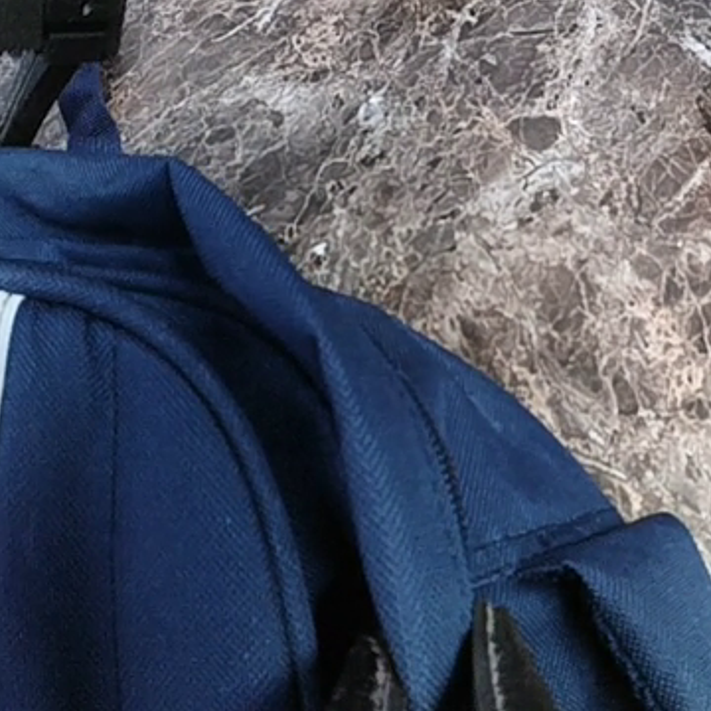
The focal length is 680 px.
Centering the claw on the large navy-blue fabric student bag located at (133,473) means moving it 5 centimetres to the left and 2 centimetres up.
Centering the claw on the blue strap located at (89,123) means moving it 13 centimetres to the left and 5 centimetres up.
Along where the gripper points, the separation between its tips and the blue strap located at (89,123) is 17 centimetres.
